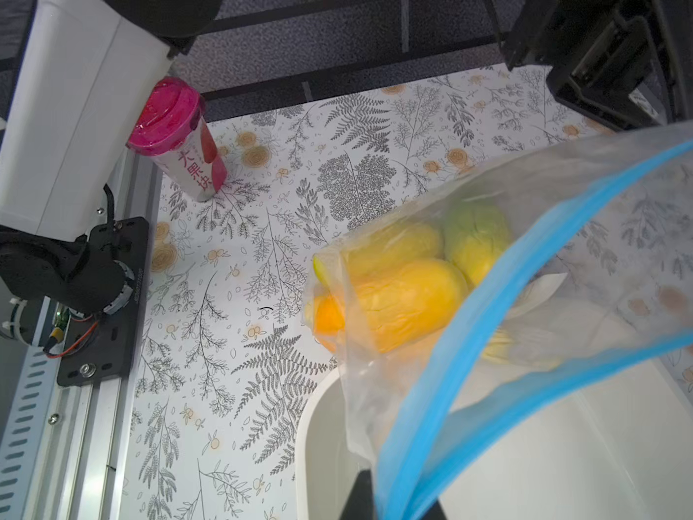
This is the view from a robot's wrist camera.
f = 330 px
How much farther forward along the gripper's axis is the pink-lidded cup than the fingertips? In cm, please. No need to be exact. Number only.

32

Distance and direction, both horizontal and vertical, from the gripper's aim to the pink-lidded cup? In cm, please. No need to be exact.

left: 23, up: 7

